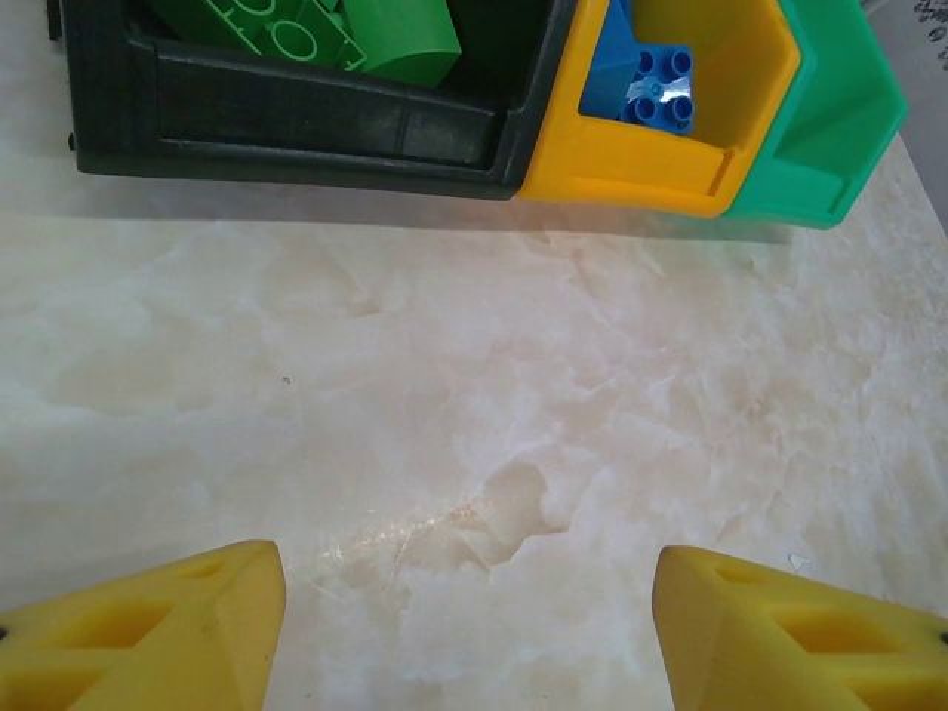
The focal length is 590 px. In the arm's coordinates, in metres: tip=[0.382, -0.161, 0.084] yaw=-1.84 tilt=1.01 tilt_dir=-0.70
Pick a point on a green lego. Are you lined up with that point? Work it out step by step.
Green lego: pixel (298, 30)
Where the gripper would land if it went straight down: (317, 588)
Offset right in the image ≈ -0.035 m
Offset up in the image ≈ 0.148 m
Image right, in the arm's axes = (cos(yaw), sin(yaw)) = (cos(-1.84), sin(-1.84)) = (-0.266, -0.964)
Image up, in the arm's axes = (-sin(yaw), cos(yaw)) = (0.964, -0.266)
Move = offset right × image right + offset up × image up = -0.035 × (-0.266, -0.964) + 0.148 × (0.964, -0.266) = (0.152, -0.006) m
New position = tip + move = (0.382, -0.161) + (0.152, -0.006) = (0.534, -0.167) m
Length of the move = √(0.152² + (-0.006)²) = 0.152 m
Lined up (within 0.02 m)? 0.152 ≥ 0.02, so no
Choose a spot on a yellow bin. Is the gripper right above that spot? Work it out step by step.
Yellow bin: pixel (590, 159)
Where the gripper would land if it went straight down: (317, 588)
Offset right in the image ≈ 0.063 m
Offset up in the image ≈ 0.138 m
Image right, in the arm's axes = (cos(yaw), sin(yaw)) = (cos(-1.84), sin(-1.84)) = (-0.266, -0.964)
Image up, in the arm's axes = (-sin(yaw), cos(yaw)) = (0.964, -0.266)
Move = offset right × image right + offset up × image up = 0.063 × (-0.266, -0.964) + 0.138 × (0.964, -0.266) = (0.116, -0.097) m
New position = tip + move = (0.382, -0.161) + (0.116, -0.097) = (0.498, -0.258) m
Length of the move = √(0.116² + (-0.097)²) = 0.151 m
Lined up (within 0.02 m)? 0.151 ≥ 0.02, so no
